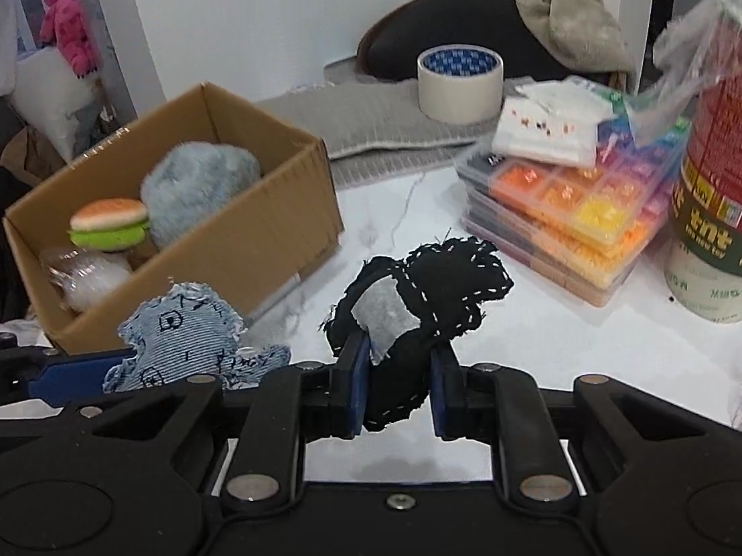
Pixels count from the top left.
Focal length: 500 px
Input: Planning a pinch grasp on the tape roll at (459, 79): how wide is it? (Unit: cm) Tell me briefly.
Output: About 8.2 cm.
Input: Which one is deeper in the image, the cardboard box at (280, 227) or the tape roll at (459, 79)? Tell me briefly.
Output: The tape roll, by depth.
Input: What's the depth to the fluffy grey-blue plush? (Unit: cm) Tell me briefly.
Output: Approximately 32.2 cm.
